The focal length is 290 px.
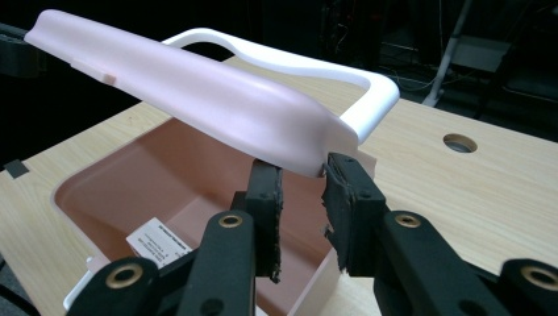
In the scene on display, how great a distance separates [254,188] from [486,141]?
0.516 meters

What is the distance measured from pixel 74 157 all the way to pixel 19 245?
16.1 centimetres

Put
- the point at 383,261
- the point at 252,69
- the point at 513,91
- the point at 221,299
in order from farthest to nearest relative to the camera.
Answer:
the point at 513,91, the point at 252,69, the point at 383,261, the point at 221,299

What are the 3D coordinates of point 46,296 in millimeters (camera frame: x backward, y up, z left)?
(-290, -141, 236)

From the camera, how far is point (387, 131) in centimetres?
48.5

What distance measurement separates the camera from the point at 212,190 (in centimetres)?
37.9

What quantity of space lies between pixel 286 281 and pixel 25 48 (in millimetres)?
285

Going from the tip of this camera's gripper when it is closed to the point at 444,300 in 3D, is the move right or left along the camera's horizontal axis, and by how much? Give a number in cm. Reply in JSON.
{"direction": "right", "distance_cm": 1.7}

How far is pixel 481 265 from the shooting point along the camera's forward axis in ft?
1.003

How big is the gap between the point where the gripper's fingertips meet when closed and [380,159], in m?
0.352

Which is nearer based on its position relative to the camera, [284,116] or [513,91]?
[284,116]

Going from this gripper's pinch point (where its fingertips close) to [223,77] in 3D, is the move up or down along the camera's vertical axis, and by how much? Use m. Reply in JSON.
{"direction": "up", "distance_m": 0.034}

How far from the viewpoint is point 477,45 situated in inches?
55.12

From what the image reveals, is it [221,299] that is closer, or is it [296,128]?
[221,299]

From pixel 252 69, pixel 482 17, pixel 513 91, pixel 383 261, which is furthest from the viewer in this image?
pixel 482 17

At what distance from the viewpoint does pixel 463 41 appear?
142.9 centimetres

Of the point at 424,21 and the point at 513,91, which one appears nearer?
the point at 513,91

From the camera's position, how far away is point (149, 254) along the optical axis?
0.721ft

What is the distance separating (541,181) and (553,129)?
1.520 meters

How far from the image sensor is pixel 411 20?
193.7 centimetres

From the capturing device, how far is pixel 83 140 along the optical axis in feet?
1.594

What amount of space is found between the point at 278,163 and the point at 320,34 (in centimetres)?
175.6

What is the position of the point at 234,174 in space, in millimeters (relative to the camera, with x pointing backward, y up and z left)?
(-340, -19, 51)

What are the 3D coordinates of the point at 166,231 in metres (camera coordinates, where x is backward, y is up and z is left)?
(-0.236, -0.060, 0.092)

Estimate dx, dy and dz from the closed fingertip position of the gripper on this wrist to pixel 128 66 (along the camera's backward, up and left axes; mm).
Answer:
(-10, 48, 73)

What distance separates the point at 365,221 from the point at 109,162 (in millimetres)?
261

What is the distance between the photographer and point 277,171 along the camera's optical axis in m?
0.087
